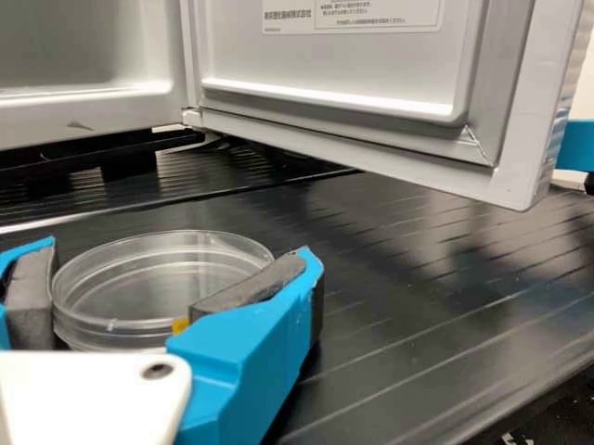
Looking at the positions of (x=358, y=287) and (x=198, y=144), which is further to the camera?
(x=198, y=144)

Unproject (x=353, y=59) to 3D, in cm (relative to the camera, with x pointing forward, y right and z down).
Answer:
(26.3, 3.7, -10.0)

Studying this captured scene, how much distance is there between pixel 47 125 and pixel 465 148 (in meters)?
0.330

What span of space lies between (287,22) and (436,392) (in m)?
0.257

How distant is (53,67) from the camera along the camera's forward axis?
0.535 m

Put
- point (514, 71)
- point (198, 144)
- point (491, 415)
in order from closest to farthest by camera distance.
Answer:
point (491, 415) < point (514, 71) < point (198, 144)

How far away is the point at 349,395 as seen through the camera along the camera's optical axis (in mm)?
151

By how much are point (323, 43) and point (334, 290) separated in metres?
0.167

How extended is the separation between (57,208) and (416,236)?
0.873ft

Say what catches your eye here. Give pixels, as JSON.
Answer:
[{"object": "clear petri dish", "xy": [153, 278]}]

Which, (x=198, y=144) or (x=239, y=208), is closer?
(x=239, y=208)

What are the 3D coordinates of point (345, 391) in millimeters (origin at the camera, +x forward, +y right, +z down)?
(152, 19, 63)

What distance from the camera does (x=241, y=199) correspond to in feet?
1.101

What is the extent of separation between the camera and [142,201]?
1.105 feet

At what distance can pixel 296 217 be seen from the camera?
30.2 centimetres

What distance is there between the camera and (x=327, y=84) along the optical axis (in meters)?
0.284

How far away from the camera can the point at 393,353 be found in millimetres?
171

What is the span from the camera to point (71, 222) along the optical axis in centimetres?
29.5
